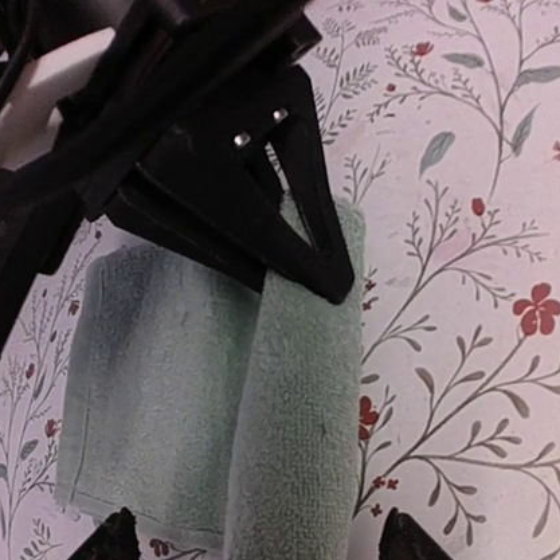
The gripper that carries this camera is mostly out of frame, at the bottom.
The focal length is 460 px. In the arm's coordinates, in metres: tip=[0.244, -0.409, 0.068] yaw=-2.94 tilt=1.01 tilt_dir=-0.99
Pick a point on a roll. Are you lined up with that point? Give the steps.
Roll: at (296, 434)
Going straight down, the gripper lands at: (314, 531)
Offset right in the image ≈ -0.002 m
Offset up in the image ≈ 0.028 m
Image right, in the arm's axes = (cos(yaw), sin(yaw)) = (cos(-2.94), sin(-2.94)) = (-0.980, -0.200)
Image up, in the arm's axes = (-sin(yaw), cos(yaw)) = (0.200, -0.980)
Move = offset right × image right + offset up × image up = -0.002 × (-0.980, -0.200) + 0.028 × (0.200, -0.980) = (0.008, -0.027) m
Goal = tip + move = (0.244, -0.409) + (0.008, -0.027) = (0.252, -0.436) m
Length of the move = √(0.008² + (-0.027)²) = 0.028 m
Lined up (within 0.02 m)? 0.028 ≥ 0.02, so no
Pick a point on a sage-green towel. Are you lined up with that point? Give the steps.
Sage-green towel: at (175, 394)
Going straight down, the gripper lands at: (314, 531)
Offset right in the image ≈ -0.072 m
Offset up in the image ≈ 0.056 m
Image right, in the arm's axes = (cos(yaw), sin(yaw)) = (cos(-2.94), sin(-2.94)) = (-0.980, -0.200)
Image up, in the arm's axes = (-sin(yaw), cos(yaw)) = (0.200, -0.980)
Move = offset right × image right + offset up × image up = -0.072 × (-0.980, -0.200) + 0.056 × (0.200, -0.980) = (0.082, -0.040) m
Goal = tip + move = (0.244, -0.409) + (0.082, -0.040) = (0.326, -0.449) m
Length of the move = √(0.082² + (-0.040)²) = 0.091 m
Lined up (within 0.02 m)? 0.091 ≥ 0.02, so no
